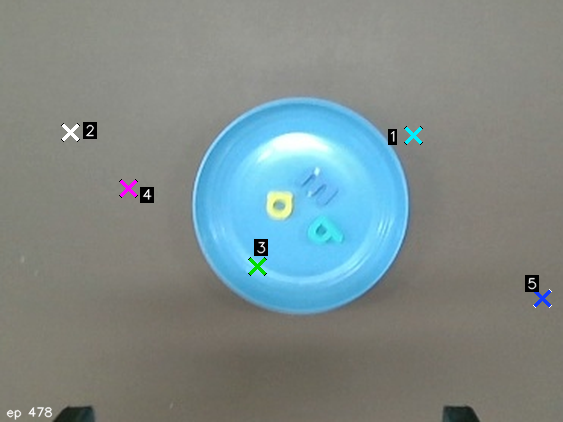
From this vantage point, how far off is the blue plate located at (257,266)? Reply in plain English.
Relative to the camera, the blue plate located at (257,266) sits at a depth of 557 millimetres.
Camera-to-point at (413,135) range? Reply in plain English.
In camera coordinates, the point at (413,135) has a depth of 552 millimetres.
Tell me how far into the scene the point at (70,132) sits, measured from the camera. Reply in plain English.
Seen from the camera, the point at (70,132) lies at a depth of 562 millimetres.
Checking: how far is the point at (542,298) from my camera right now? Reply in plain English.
From the viewpoint of this photo, the point at (542,298) is 562 millimetres away.
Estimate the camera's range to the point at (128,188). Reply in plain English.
The camera is separated from the point at (128,188) by 566 millimetres.
